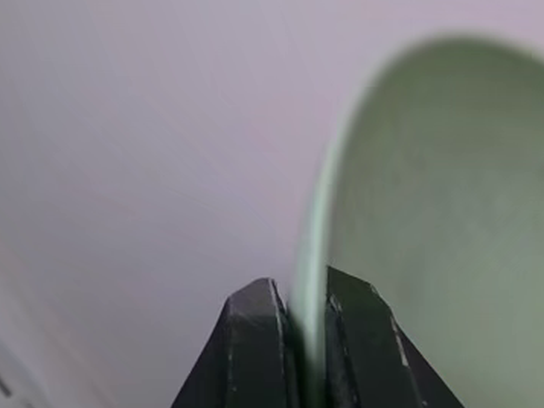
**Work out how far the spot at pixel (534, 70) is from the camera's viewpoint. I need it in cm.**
That's 16.8 centimetres.

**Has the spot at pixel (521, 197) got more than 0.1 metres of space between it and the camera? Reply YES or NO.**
YES

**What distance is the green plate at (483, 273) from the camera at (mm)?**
Looks like 153 millimetres.

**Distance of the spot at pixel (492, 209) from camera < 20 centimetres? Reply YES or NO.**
YES

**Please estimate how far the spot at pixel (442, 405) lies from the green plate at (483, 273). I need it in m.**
Estimated: 0.094 metres.

